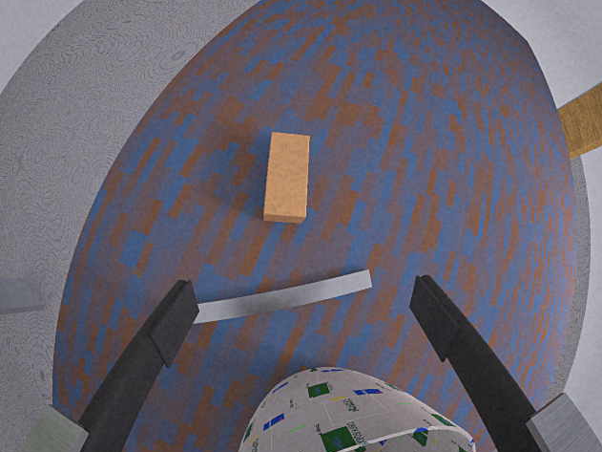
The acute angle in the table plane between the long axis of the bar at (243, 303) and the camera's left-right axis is 11°.
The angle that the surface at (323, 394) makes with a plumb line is 5°.
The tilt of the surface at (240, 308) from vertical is 90°.
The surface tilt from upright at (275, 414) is 6°.
